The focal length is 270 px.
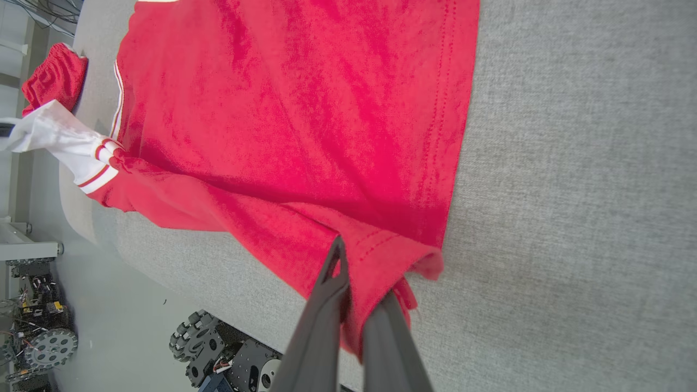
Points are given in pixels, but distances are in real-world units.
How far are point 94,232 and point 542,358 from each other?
50.2 centimetres

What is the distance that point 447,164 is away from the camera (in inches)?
5.49

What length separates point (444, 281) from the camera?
145 mm

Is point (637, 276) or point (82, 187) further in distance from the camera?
point (82, 187)

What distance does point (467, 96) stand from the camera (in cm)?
13.6

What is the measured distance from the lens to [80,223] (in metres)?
0.383

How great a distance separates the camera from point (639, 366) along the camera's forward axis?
0.110m

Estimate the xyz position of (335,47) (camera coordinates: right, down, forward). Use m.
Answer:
(-0.008, -0.106, 0.166)

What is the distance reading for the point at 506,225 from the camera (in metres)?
0.131

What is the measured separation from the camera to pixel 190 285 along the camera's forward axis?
0.252 meters

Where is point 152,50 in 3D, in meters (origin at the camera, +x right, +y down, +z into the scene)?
(-0.193, -0.165, 0.258)

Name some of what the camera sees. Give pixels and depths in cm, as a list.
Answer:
- small red cloth (55, 79): 37.6 cm

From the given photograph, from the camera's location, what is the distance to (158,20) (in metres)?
0.254

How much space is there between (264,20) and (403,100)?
115 millimetres

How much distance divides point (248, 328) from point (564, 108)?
0.825 ft

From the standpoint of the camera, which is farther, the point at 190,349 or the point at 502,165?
the point at 190,349

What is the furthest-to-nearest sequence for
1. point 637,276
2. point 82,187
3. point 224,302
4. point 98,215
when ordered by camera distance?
point 98,215
point 82,187
point 224,302
point 637,276

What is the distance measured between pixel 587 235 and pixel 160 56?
0.354m
